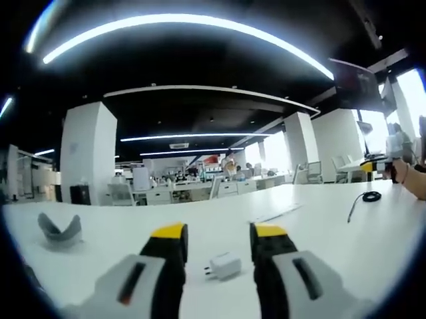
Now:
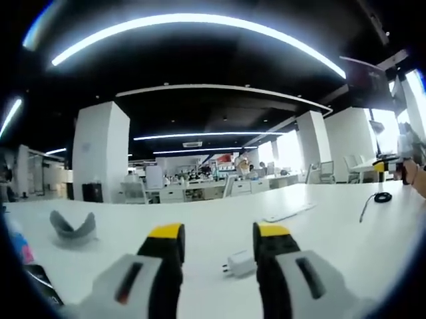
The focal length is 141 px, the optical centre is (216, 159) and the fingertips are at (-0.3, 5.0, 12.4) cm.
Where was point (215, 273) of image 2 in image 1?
[199, 275]
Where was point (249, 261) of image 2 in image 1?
[232, 263]
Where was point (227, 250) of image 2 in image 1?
[212, 252]
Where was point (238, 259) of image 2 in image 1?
[221, 261]
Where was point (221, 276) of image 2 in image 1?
[203, 279]
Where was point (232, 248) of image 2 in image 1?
[218, 250]
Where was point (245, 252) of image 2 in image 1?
[228, 254]
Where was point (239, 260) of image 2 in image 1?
[222, 262]
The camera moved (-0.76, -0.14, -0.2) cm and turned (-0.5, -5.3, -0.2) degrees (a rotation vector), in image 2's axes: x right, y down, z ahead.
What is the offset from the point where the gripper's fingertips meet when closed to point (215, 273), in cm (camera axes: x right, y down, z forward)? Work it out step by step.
Same point in image 1: (199, 275)
Lens distortion: too large to triangulate
Estimated depth ~ 19.4 cm
Right of the camera ~ -0.2 cm
Down from the camera ~ 20.9 cm
Offset = (right, down, depth) - fingertips = (-0.2, 20.9, 19.4) - (-0.3, 5.0, 12.4) = (0.1, 15.9, 7.0) cm
If I closed now, would that point be between the fingertips? no
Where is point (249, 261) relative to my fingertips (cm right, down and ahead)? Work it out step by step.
Same point in image 1: (232, 263)
Lens distortion: too large to triangulate
Estimated depth ~ 18.8 cm
Right of the camera ~ 5.6 cm
Down from the camera ~ 17.4 cm
Offset = (right, down, depth) - fingertips = (5.6, 17.4, 18.8) - (-0.3, 5.0, 12.4) = (5.9, 12.4, 6.4) cm
If I closed now, would that point be between the fingertips? no
